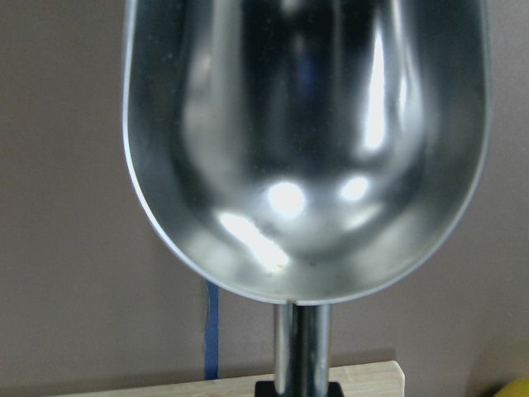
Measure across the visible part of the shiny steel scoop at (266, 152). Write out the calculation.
Physical size ≈ 11.4 cm
Edge pixels: (126, 152), (483, 152)
Apparent size = 483 − 126 = 357 px
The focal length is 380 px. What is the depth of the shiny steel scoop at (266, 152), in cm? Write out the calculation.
Depth = focal length × physical size ÷ apparent size = 380 × 11.4 ÷ 357 = 12.1 cm
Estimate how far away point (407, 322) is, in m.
0.28
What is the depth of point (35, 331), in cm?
25.7
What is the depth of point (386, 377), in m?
0.28
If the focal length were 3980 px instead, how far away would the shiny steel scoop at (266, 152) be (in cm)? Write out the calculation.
Depth = focal length × physical size ÷ apparent size = 3980 × 11.4 ÷ 357 = 127.1 cm
